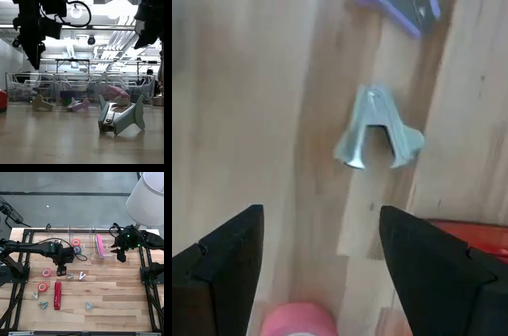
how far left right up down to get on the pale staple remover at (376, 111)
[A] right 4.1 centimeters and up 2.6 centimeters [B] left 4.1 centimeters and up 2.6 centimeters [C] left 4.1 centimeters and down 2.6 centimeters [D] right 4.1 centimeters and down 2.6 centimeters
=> A
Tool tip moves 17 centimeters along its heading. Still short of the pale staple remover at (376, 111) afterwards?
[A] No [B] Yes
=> A
